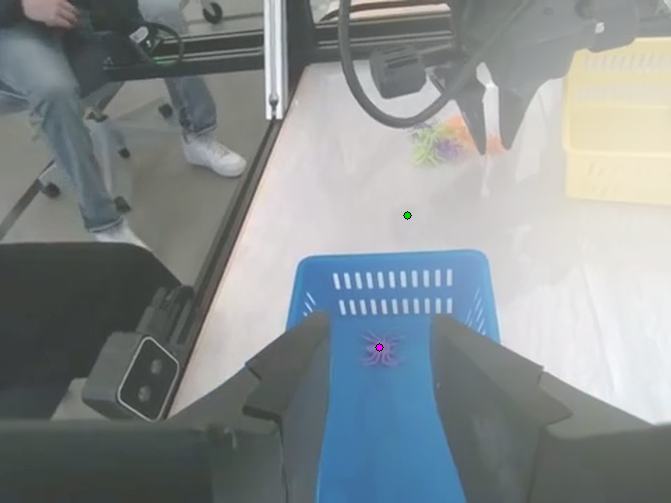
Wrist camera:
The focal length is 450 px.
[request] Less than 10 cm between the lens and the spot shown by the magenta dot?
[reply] No.
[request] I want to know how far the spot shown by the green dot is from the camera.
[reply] The spot shown by the green dot appears at a camera distance of 37.4 cm.
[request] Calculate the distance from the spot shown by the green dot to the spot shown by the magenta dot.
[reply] The distance separating the spot shown by the green dot and the spot shown by the magenta dot is roughly 12.6 cm.
